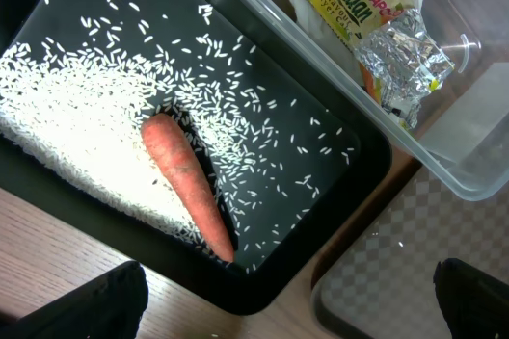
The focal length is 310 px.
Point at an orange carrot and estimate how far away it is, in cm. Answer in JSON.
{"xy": [165, 141], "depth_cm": 21.8}
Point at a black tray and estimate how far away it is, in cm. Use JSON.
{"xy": [242, 292], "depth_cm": 28.3}
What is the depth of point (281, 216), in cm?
27.9
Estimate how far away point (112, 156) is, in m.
0.240
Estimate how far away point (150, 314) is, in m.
0.292
